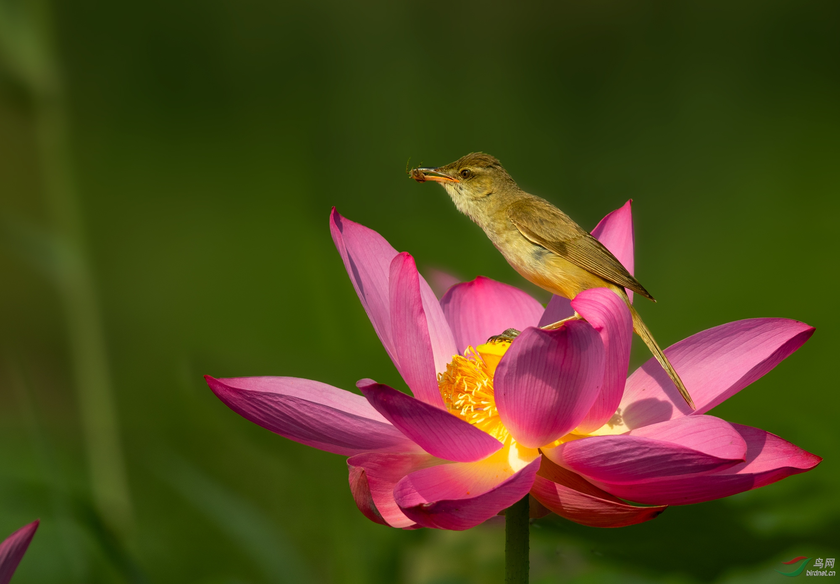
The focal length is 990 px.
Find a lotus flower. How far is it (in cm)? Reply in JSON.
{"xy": [526, 403], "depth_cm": 43.4}
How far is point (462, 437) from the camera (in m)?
0.424
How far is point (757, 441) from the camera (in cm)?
46.0
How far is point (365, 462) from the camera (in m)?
0.448
